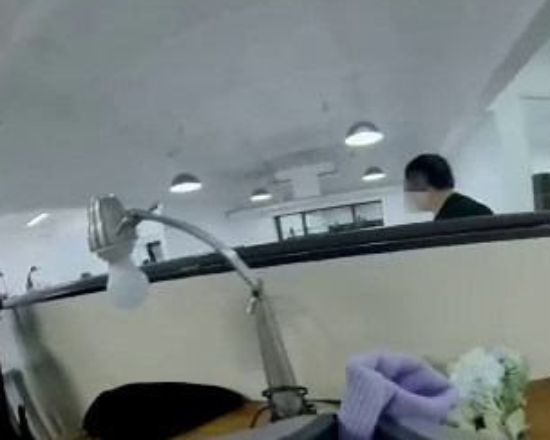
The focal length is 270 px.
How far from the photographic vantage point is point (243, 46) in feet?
10.528

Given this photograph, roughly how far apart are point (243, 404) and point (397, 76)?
4179 mm

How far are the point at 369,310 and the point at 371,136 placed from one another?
3.846m

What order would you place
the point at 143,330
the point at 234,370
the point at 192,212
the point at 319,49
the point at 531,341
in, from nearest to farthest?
the point at 531,341 → the point at 234,370 → the point at 143,330 → the point at 319,49 → the point at 192,212

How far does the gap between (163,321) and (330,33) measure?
347.3 cm

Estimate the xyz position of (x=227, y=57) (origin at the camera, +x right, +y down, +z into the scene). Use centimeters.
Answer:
(-65.7, -199.0, 336.9)

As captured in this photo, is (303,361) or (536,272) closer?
(536,272)

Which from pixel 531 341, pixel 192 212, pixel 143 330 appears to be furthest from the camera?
pixel 192 212

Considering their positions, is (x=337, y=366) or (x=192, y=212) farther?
(x=192, y=212)

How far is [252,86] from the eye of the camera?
3.940 meters

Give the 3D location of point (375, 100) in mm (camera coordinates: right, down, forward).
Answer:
(1406, -1861, 3932)

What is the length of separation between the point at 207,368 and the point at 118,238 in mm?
334

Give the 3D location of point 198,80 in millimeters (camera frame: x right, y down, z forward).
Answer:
(-1076, -1859, 3738)

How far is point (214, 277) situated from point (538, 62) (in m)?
3.782

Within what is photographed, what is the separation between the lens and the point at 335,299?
0.405 metres

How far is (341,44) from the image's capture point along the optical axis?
3115mm

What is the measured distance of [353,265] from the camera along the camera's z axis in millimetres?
396

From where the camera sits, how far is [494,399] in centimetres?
20.6

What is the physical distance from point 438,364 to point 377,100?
4.310 meters

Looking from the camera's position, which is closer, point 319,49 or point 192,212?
point 319,49

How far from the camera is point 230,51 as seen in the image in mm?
3282

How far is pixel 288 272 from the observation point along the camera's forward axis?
1.434ft

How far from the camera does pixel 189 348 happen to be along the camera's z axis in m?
0.516
